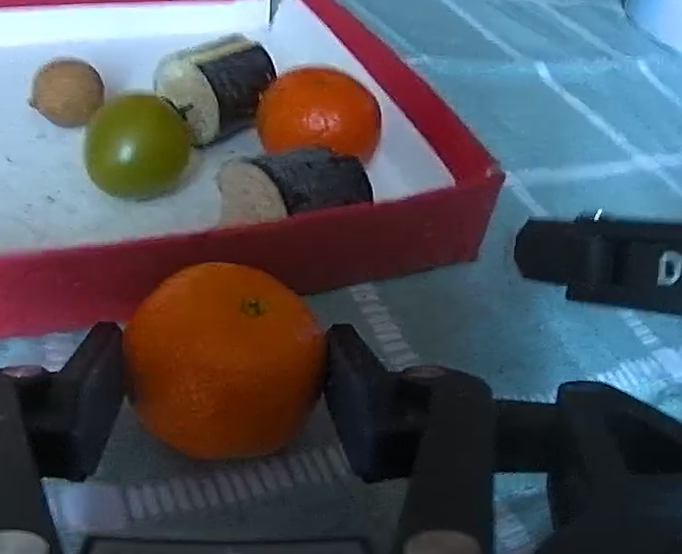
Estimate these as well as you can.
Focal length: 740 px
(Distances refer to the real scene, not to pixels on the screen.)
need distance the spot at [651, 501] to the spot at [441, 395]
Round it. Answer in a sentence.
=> From the spot at [651, 501] to the spot at [441, 395] it is 0.04 m.
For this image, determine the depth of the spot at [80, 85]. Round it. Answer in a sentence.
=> The spot at [80, 85] lies at roughly 0.24 m from the camera.
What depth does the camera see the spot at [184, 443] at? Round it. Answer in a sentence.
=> The spot at [184, 443] has a depth from the camera of 0.14 m.
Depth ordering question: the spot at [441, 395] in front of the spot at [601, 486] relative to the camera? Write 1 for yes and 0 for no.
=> 0
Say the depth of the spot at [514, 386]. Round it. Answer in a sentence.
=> From the viewpoint of this photo, the spot at [514, 386] is 0.20 m away.
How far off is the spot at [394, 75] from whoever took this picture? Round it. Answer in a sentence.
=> The z-distance from the camera to the spot at [394, 75] is 0.28 m.
